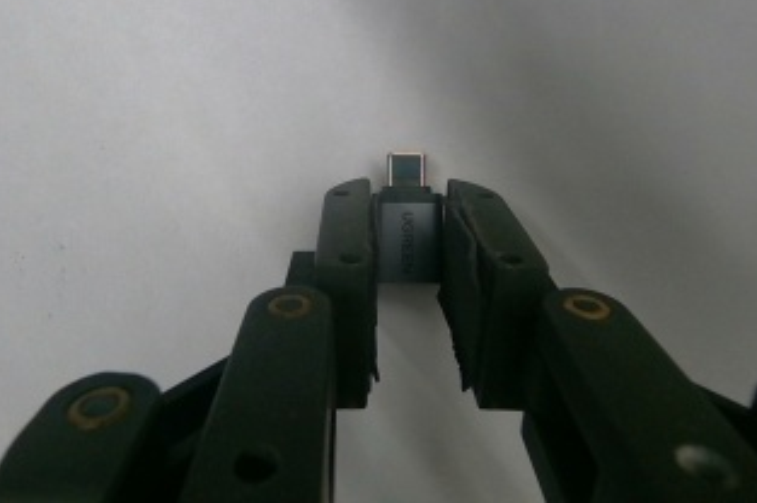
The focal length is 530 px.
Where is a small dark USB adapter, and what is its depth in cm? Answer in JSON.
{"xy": [407, 206], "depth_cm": 9.4}
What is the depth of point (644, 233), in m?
0.115
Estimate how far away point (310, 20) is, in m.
0.120
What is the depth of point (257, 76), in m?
0.119
